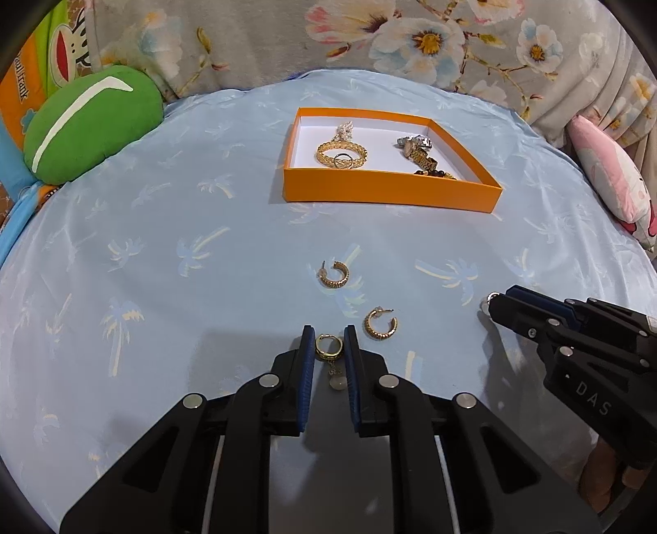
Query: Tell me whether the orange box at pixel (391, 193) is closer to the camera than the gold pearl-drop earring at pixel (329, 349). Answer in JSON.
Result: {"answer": false}
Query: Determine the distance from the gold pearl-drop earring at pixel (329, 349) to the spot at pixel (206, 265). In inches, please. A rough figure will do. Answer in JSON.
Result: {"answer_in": 4}
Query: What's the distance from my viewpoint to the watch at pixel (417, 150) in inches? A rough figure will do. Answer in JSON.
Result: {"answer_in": 11}
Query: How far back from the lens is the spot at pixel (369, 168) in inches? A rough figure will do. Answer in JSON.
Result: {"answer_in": 10}
